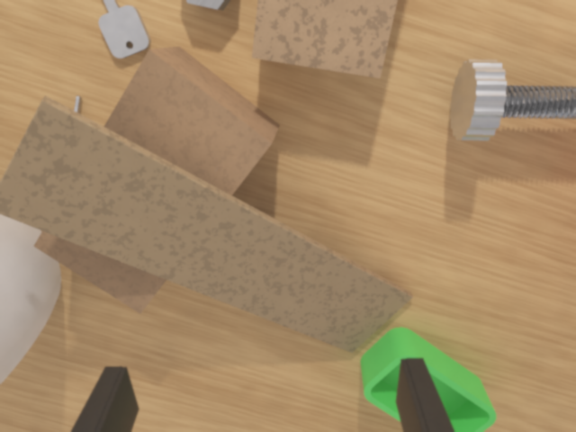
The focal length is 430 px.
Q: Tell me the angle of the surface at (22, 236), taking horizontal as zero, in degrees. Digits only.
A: 79
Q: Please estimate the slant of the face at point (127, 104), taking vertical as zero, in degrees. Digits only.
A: 90
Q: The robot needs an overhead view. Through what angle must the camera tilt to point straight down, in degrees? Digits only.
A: 23
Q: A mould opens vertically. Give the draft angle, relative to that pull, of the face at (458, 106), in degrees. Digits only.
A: 0
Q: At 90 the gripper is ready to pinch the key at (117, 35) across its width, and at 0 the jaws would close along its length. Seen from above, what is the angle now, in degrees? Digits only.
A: 72
